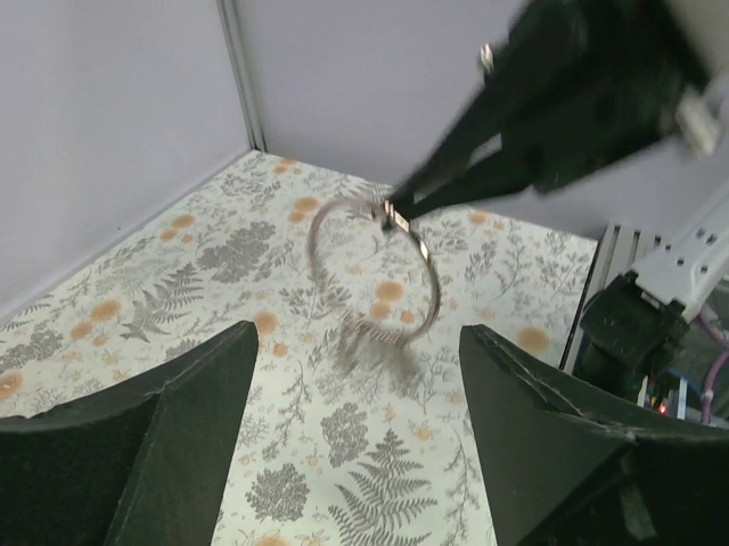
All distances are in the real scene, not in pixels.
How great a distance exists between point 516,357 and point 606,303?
0.372 meters

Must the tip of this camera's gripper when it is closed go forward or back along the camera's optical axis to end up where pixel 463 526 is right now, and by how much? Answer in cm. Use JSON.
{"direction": "forward", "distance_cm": 26.4}

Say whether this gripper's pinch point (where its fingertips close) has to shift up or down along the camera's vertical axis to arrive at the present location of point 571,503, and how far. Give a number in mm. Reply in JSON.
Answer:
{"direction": "down", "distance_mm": 19}

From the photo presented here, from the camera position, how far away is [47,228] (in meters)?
0.666

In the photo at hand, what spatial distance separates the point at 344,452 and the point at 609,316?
0.301 metres

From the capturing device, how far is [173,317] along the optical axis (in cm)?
61.7

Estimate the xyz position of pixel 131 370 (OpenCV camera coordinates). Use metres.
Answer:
(-0.299, 0.116, 0.558)

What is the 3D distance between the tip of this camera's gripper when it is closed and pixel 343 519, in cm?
34.6

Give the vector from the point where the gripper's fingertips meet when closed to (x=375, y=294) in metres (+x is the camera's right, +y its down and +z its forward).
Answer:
(0.015, 0.002, 0.483)

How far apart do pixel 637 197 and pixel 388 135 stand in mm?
428

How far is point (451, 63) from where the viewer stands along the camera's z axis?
0.685 meters

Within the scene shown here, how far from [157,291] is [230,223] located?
17.8cm

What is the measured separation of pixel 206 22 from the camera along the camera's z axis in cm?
79.0

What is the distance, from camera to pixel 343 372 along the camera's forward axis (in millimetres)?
542

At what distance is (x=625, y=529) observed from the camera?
2.44 inches

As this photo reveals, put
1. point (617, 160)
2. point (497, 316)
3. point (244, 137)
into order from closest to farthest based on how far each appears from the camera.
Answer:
1. point (617, 160)
2. point (497, 316)
3. point (244, 137)

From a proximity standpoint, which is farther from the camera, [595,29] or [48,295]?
[48,295]

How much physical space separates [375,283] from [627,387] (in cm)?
33.9

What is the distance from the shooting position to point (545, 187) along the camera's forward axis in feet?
0.685

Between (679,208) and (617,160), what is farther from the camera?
(679,208)

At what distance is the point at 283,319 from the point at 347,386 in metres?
0.143

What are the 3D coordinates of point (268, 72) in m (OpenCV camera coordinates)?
(-0.195, -0.407, 0.864)

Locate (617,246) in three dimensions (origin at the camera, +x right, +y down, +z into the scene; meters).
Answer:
(0.388, -0.051, 0.680)

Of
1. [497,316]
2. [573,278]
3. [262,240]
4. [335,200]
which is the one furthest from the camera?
[335,200]

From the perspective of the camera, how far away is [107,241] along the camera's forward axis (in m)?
0.750

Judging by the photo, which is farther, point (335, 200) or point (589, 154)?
point (335, 200)

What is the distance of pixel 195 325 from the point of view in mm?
605
